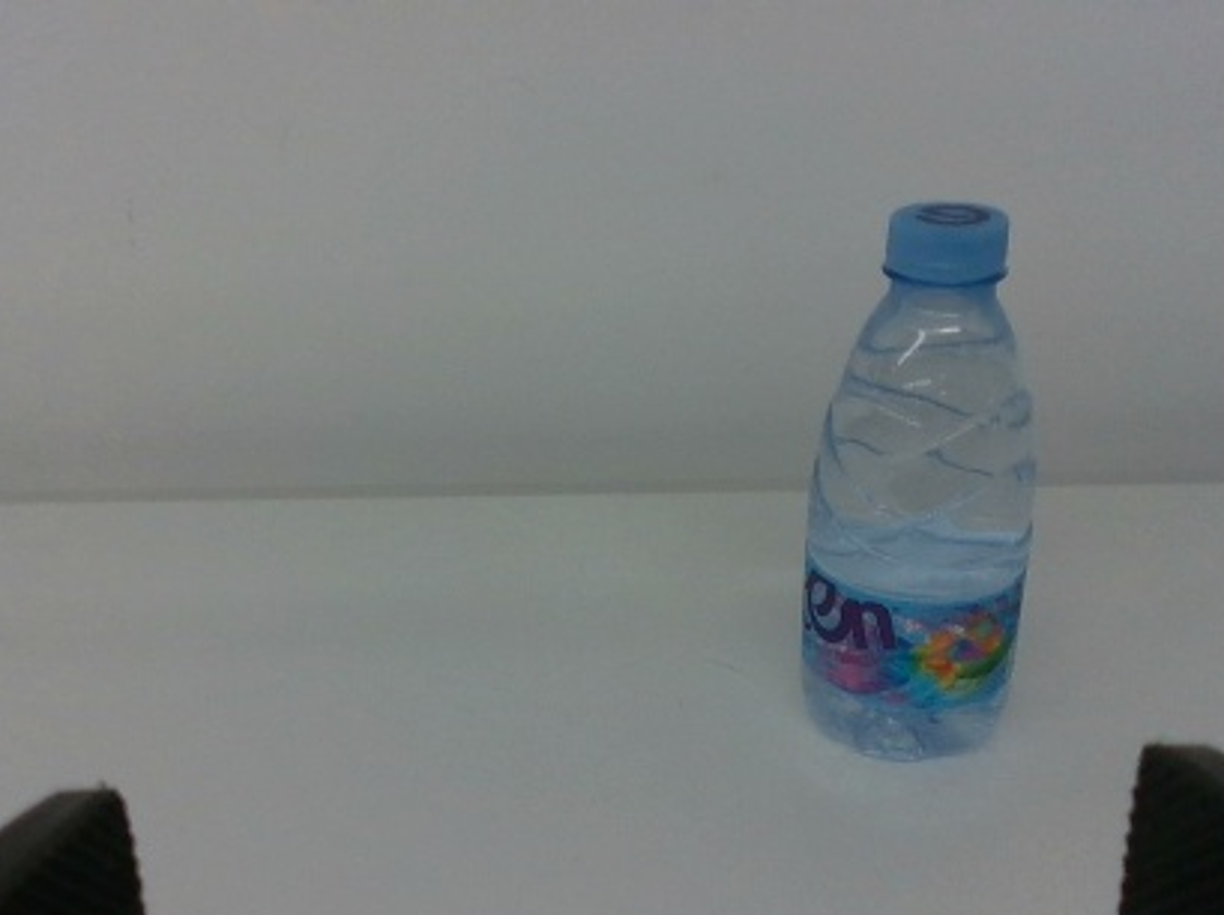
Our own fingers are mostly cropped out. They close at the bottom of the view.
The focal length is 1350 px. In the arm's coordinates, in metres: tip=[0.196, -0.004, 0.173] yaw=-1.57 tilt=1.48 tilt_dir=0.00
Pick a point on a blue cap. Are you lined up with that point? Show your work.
Blue cap: at (950, 237)
Spot straight below the gripper: below the picture
Gap right in the picture ≈ 0.089 m
Gap up in the picture ≈ 0.264 m
Picture right, in the arm's axes = (cos(yaw), sin(yaw)) = (cos(-1.57), sin(-1.57)) = (0.001, -1.000)
Picture up, in the arm's axes = (-sin(yaw), cos(yaw)) = (1.000, 0.001)
Move = gap right × picture right + gap up × picture up = 0.089 × (0.001, -1.000) + 0.264 × (1.000, 0.001) = (0.264, -0.089) m
New position = tip + move = (0.196, -0.004) + (0.264, -0.089) = (0.460, -0.093) m
Distance to move = √(0.264² + (-0.089)²) = 0.279 m
Lined up (within 0.02 m)? 0.279 ≥ 0.02, so no
